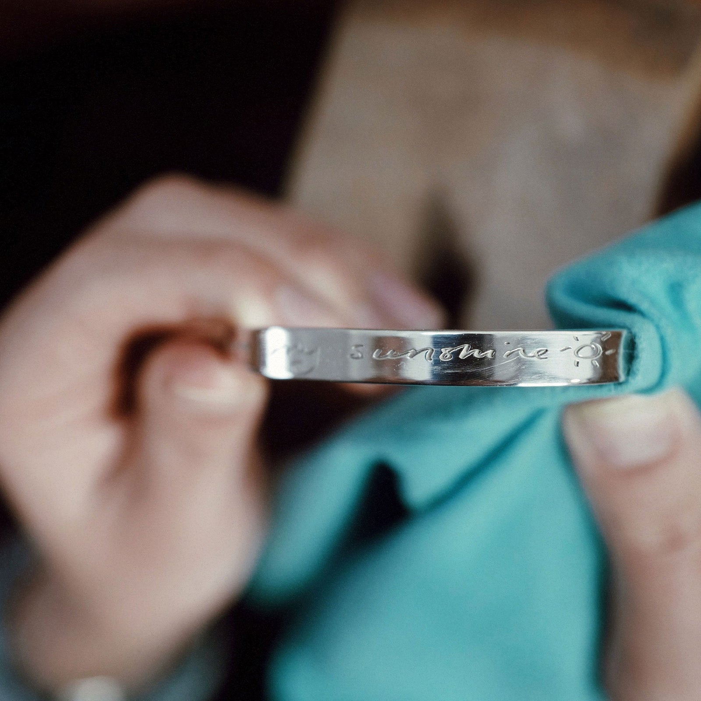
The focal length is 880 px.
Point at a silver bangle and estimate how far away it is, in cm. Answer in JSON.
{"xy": [444, 357], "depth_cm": 13.6}
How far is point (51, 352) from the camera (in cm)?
19.0
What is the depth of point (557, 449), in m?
0.169
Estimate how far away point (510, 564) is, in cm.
18.2
